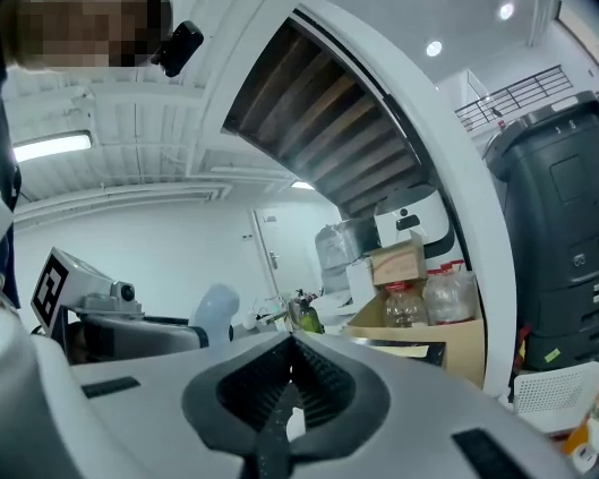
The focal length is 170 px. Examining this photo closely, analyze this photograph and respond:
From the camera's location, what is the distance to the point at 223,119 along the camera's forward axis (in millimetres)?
1464

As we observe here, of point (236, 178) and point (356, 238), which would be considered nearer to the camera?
point (356, 238)

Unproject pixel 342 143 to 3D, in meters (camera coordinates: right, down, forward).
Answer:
(0.490, -1.099, 1.795)

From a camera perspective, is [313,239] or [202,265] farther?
[313,239]

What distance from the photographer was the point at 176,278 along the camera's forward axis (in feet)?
7.022

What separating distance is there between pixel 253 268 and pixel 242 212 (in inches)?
42.11

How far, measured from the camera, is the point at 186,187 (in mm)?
2171

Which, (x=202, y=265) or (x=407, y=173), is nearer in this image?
(x=407, y=173)

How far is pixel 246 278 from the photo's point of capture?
276.6 centimetres

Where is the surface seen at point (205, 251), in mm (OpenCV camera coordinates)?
(-1491, 188, 2505)

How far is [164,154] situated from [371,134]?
2.489m

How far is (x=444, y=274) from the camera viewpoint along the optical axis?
716mm

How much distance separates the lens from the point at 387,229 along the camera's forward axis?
3.943 ft

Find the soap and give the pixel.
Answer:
(214, 306)

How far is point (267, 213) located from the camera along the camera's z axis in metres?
3.386

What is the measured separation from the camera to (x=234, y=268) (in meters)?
2.700

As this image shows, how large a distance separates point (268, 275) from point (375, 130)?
8.739 ft

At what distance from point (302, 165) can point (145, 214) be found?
8.092ft
